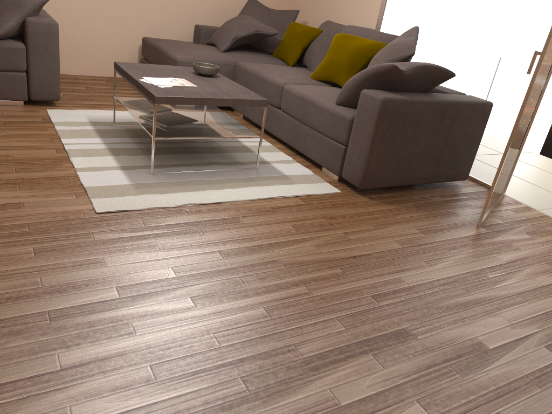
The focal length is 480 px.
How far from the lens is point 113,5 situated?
221 inches

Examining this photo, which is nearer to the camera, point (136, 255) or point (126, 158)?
point (136, 255)

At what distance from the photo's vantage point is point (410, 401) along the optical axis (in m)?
1.79

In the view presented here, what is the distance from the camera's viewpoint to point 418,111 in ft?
11.5

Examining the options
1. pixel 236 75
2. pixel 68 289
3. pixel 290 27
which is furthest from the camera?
pixel 290 27

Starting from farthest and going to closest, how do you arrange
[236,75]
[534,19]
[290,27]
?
[290,27] > [236,75] > [534,19]

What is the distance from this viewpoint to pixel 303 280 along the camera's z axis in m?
2.43

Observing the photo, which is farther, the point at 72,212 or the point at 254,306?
the point at 72,212

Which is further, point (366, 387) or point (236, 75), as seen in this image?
point (236, 75)

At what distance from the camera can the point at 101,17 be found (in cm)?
561

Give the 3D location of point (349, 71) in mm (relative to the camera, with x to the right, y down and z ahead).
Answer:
(675, -1247, 4415)

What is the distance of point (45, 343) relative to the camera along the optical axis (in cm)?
177

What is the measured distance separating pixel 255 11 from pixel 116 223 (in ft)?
13.3

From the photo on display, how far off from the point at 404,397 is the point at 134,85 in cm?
278

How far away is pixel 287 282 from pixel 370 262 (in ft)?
1.91

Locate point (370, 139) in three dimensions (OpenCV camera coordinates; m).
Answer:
(0.68, -0.48, 3.44)

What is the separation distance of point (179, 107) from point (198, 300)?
93.7 inches

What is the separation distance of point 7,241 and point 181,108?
207cm

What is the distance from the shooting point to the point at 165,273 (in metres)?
2.30

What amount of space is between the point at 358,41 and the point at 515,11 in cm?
132

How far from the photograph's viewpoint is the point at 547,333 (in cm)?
235

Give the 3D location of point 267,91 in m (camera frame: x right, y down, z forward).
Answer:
(-0.08, -1.10, 4.56)

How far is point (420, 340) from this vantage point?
2135mm
